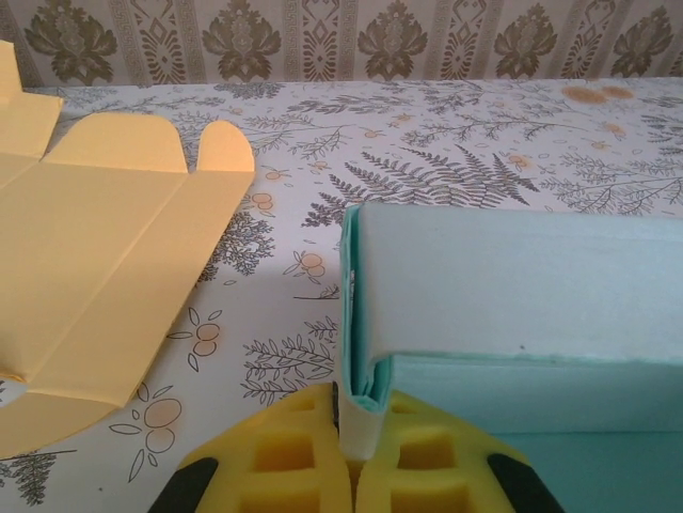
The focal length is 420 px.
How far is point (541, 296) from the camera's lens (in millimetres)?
62

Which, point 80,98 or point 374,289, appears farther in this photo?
point 80,98

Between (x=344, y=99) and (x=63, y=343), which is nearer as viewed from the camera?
(x=63, y=343)

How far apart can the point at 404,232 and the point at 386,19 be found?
38.0 centimetres

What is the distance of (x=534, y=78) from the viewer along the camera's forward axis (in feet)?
1.482

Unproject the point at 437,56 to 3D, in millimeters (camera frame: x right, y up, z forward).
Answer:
(92, 202, 415)

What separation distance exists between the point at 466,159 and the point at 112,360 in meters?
0.247

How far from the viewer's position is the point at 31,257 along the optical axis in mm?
196

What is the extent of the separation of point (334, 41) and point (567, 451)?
0.375m

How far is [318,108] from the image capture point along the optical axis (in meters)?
0.338

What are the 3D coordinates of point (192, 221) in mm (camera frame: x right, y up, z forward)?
(-78, 18, 212)

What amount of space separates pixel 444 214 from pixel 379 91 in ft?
1.068

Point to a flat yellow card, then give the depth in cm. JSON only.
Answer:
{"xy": [97, 266], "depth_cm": 19.1}

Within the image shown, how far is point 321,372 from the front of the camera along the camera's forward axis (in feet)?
0.546

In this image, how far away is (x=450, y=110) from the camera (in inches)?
13.77

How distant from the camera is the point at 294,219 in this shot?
235 millimetres

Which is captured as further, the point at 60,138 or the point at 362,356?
the point at 60,138

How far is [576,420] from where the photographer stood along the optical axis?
0.142 m
